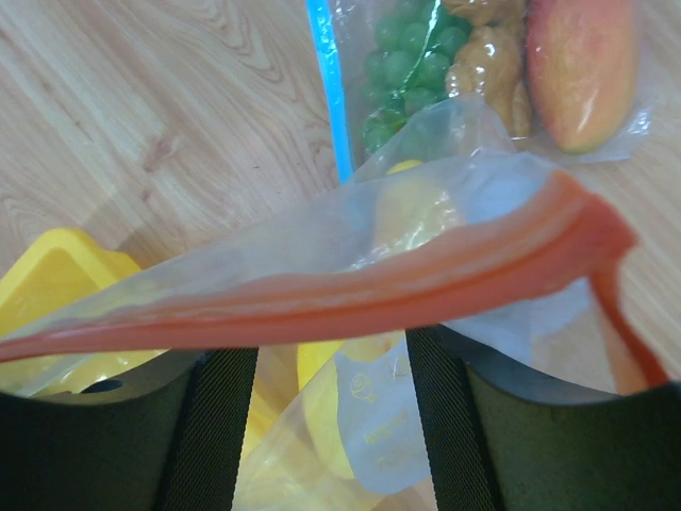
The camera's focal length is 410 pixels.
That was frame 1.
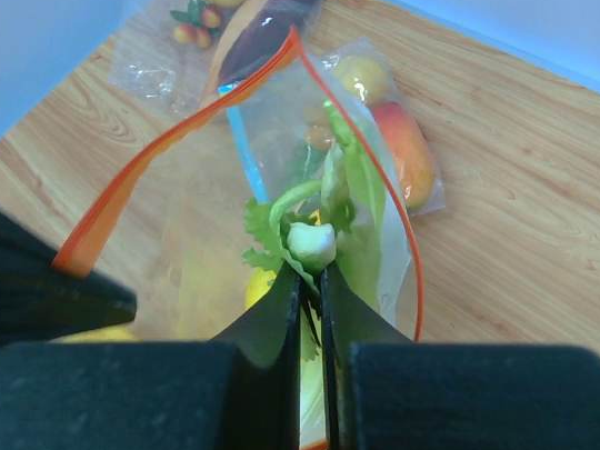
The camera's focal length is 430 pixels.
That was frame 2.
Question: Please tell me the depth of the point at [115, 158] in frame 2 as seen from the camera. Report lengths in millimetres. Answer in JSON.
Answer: {"estimate_mm": 527}

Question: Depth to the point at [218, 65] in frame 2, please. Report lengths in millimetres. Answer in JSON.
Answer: {"estimate_mm": 509}

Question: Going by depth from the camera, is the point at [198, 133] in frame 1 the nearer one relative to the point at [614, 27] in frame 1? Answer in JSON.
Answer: {"estimate": false}

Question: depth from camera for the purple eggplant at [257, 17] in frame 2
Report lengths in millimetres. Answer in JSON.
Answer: {"estimate_mm": 510}

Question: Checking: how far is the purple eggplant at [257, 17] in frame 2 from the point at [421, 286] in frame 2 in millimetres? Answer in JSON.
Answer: {"estimate_mm": 366}

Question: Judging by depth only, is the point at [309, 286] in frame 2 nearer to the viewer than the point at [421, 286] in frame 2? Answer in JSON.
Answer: {"estimate": true}

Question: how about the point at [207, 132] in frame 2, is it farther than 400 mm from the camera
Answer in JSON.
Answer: {"estimate": true}

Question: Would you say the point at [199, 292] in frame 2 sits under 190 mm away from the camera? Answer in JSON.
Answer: {"estimate": false}

